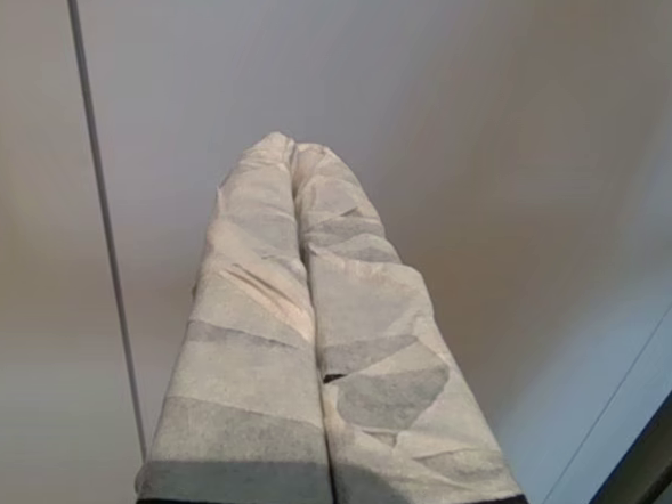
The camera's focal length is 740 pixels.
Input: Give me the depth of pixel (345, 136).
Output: The camera is separated from pixel (345, 136) by 464 mm.
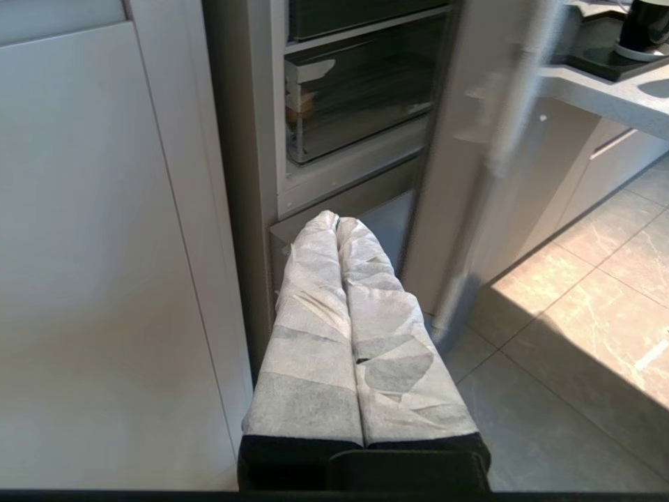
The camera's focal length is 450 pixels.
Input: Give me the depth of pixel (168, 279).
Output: The camera is separated from pixel (168, 279) by 592 mm.
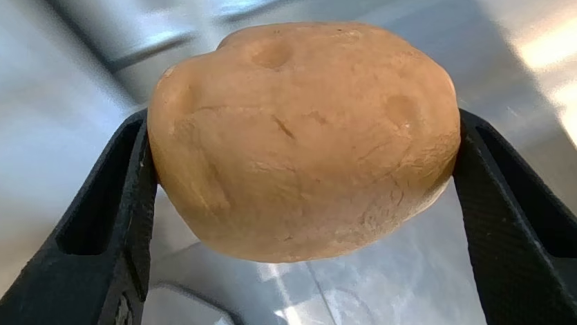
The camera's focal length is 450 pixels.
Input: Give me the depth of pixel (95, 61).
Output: The camera is separated from pixel (95, 61) by 464 mm.
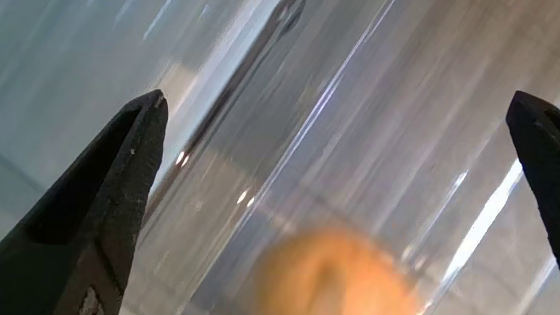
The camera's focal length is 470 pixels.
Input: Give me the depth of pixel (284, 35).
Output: The camera is separated from pixel (284, 35) by 367 mm.
